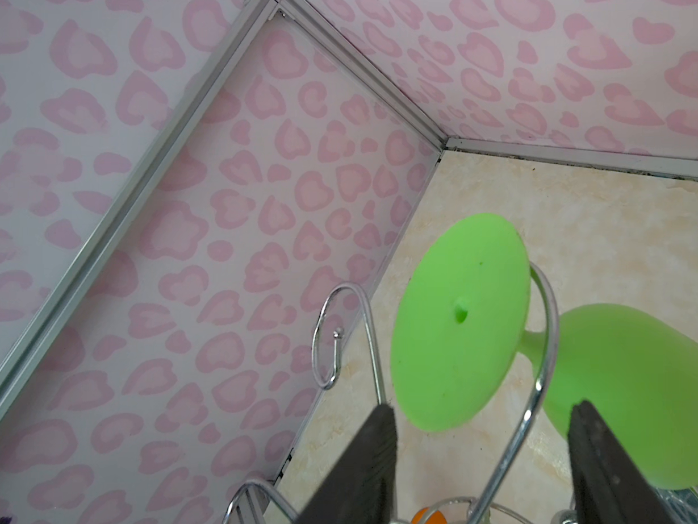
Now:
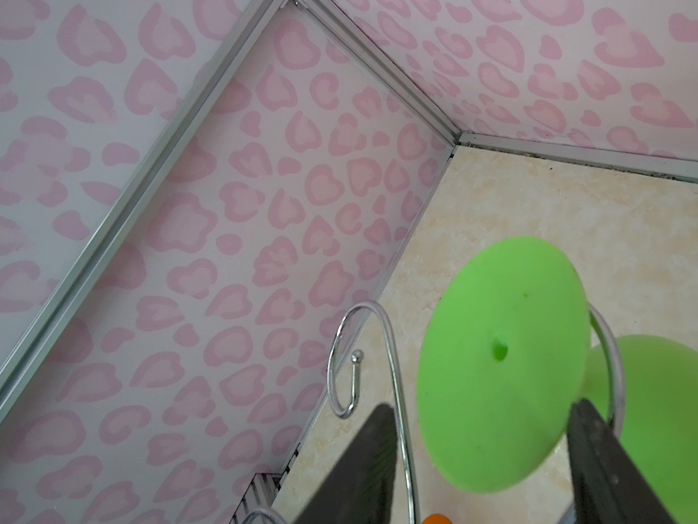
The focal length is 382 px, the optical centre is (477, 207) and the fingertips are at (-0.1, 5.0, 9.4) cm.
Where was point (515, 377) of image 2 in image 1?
[473, 335]
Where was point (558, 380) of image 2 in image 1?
[507, 332]
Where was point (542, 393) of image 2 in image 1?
[495, 345]
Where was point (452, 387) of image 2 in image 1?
[421, 343]
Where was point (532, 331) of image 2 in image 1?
[487, 294]
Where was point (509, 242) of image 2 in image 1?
[472, 218]
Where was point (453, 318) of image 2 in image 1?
[424, 287]
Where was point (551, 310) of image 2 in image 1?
[502, 274]
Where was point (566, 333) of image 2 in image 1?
[513, 293]
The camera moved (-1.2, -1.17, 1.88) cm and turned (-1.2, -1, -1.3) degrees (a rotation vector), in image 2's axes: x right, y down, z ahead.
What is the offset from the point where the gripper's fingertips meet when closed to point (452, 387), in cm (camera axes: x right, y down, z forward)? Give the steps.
Match in image 1: (421, 343)
Lens distortion: small
Without the rotation = (421, 343) rotated by (1.2, 1, 1.3) degrees = (425, 333)
Shift in y = 333 − 387 = -54 px
Pixels from centre = 333 − 207 = 126 px
Depth = (focal length × move down − pixels from centre × move ahead) / shift = (382 × (-1.17) − 126 × 1.88) / (-54) = (-446.94 − 236.88) / (-54) = -683.82 / (-54) = 12.7 cm
Right of the camera ≈ -0.8 cm
Down from the camera ≈ 5.6 cm
Offset = (right, down, depth) − fingertips = (-0.8, 5.6, 12.7) − (-0.1, 5.0, 9.4) = (-0.7, 0.6, 3.3) cm
Is that point where the fingertips would close? no
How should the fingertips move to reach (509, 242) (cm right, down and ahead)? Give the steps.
Match in image 1: (472, 218)
Lens distortion: small
Without the rotation = (472, 218) rotated by (1.2, 1, 1.3) degrees = (479, 210)
Shift in y = 210 − 242 = -32 px
Pixels from centre = 210 − 207 = 3 px
Depth = (focal length × move down − pixels from centre × move ahead) / shift = (382 × (-1.17) − 3 × 1.88) / (-32) = (-446.94 − 5.64) / (-32) = -452.58 / (-32) = 14.1 cm
Right of the camera = (x − centre x) × depth / focal length = (509 − 477) × 14.1 / 382 = 1.2 cm
Down from the camera = (y − centre y) × depth / focal length = (242 − 207) × 14.1 / 382 = 1.3 cm
Offset = (right, down, depth) − fingertips = (1.2, 1.3, 14.1) − (-0.1, 5.0, 9.4) = (1.3, -3.7, 4.7) cm
Is that point where the fingertips would close? no
